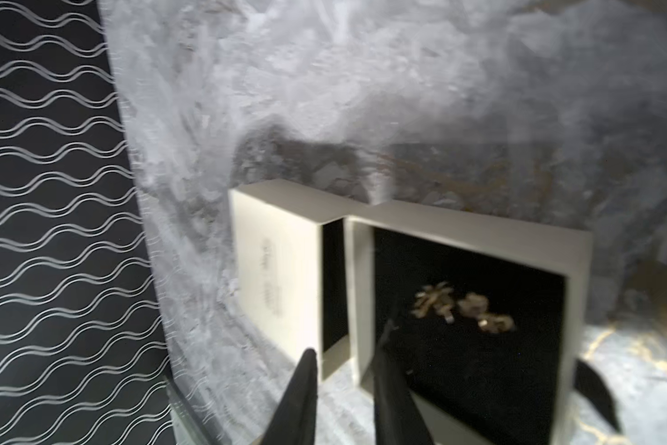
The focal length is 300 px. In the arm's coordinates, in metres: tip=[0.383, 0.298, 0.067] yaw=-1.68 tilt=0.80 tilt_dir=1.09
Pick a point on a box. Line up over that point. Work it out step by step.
Box: pixel (287, 217)
Spot straight below the gripper: (412, 317)
Offset right in the picture ~ -0.059 m
Offset up in the picture ~ 0.029 m
Picture right, in the arm's axes = (cos(yaw), sin(yaw)) = (cos(-1.68), sin(-1.68)) = (-0.109, -0.994)
Picture up, in the arm's axes = (-sin(yaw), cos(yaw)) = (0.994, -0.109)
Move = offset right * picture right + offset up * picture up = -0.059 * (-0.109, -0.994) + 0.029 * (0.994, -0.109) = (0.035, 0.055) m
Goal = tip + move = (0.383, 0.298) + (0.035, 0.055) = (0.418, 0.353) m
Length of the move = sqrt(0.035**2 + 0.055**2) = 0.065 m
Lined up already (within 0.02 m)? 0.065 >= 0.02, so no
